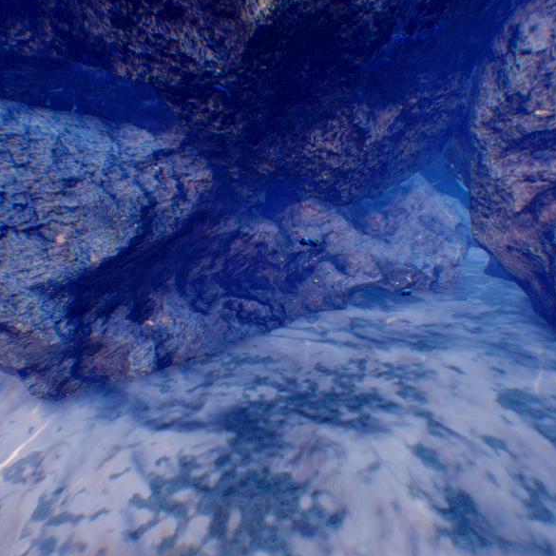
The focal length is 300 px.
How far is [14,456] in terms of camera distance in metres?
3.46

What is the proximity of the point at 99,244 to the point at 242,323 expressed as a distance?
254 centimetres

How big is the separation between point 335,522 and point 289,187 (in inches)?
211

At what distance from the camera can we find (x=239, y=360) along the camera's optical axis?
14.5 ft

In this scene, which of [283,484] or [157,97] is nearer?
[283,484]

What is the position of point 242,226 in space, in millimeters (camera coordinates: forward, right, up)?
(5729, -666, 961)

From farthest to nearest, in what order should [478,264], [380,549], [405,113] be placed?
[478,264] → [405,113] → [380,549]

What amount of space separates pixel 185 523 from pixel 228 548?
0.42 metres

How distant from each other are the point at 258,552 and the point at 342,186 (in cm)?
473

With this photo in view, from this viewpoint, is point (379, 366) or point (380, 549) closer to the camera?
point (380, 549)

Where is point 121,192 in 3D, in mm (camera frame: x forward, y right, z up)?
(4000, -2072, 1125)

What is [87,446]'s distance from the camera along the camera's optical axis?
10.7 ft

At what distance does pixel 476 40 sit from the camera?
4002 millimetres

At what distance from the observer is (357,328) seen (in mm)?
5074

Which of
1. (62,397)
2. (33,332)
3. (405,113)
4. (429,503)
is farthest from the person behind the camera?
(405,113)

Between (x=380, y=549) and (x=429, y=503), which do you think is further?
(x=429, y=503)

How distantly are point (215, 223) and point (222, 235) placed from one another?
36 centimetres

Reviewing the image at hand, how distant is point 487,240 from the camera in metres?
5.08

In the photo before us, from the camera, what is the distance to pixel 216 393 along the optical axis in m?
3.72

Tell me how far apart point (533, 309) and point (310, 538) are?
16.5ft

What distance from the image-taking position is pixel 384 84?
432cm

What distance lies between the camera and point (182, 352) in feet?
15.2

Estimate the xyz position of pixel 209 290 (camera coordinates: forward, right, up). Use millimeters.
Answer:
(5627, -1276, -234)
